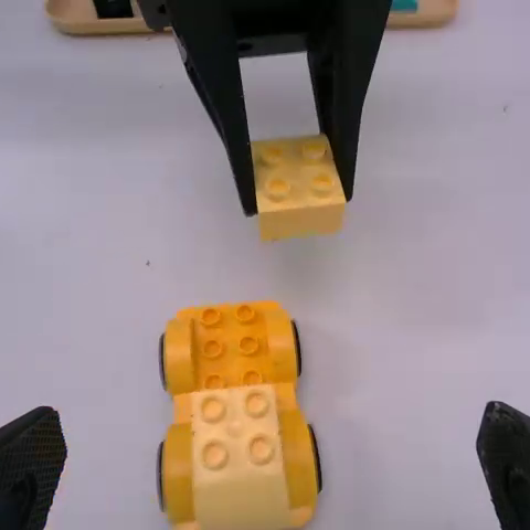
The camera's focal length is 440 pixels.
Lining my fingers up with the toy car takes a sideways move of 1.0 centimetres to the left.
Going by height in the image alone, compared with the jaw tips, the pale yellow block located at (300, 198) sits higher.
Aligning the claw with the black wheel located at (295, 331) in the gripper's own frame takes 1.2 centimetres to the right and 4.0 centimetres down.
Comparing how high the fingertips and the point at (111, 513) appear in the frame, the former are higher.
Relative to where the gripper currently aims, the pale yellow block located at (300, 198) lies 1.1 centimetres to the right and 2.7 centimetres up.
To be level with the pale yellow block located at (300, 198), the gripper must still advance 8.3 centimetres.
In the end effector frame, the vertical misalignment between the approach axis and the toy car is 5.5 centimetres down.
